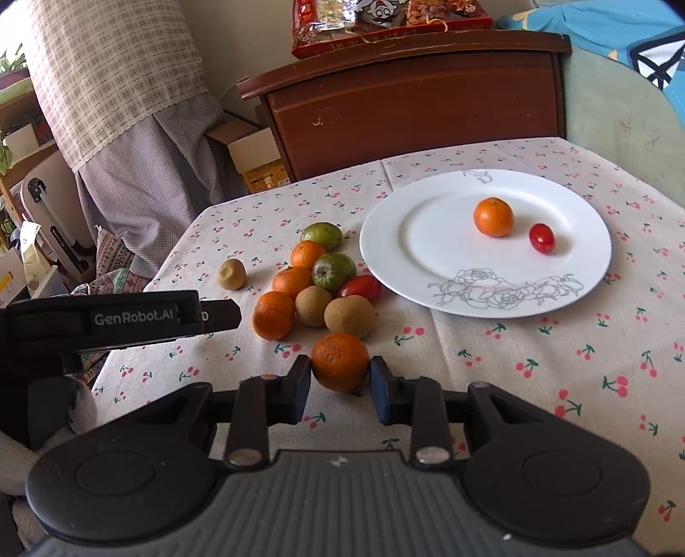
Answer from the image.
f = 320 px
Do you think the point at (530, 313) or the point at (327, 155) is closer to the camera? point at (530, 313)
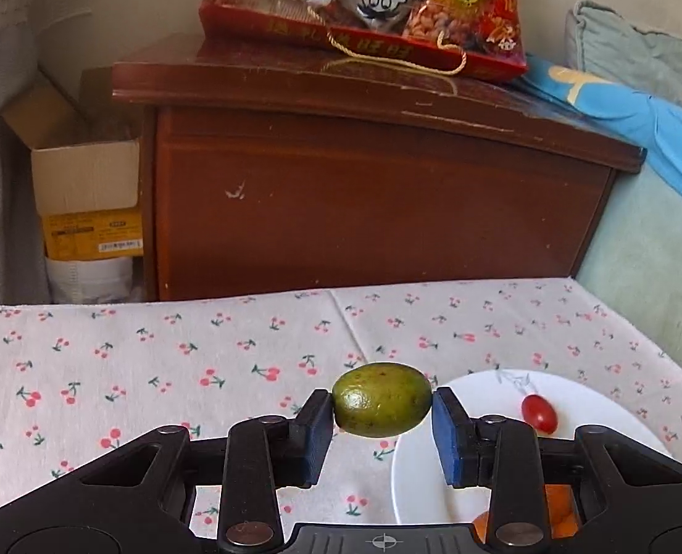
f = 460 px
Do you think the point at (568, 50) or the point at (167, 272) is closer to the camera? point at (167, 272)
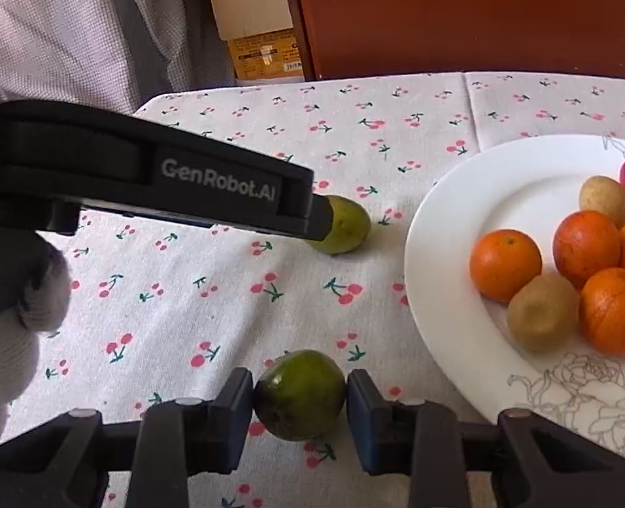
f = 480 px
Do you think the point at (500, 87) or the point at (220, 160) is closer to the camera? point at (220, 160)
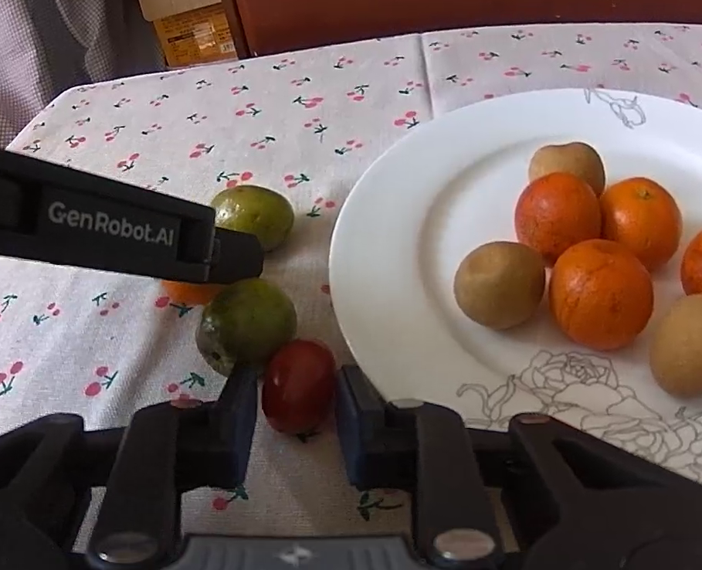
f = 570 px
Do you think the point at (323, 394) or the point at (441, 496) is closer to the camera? point at (441, 496)
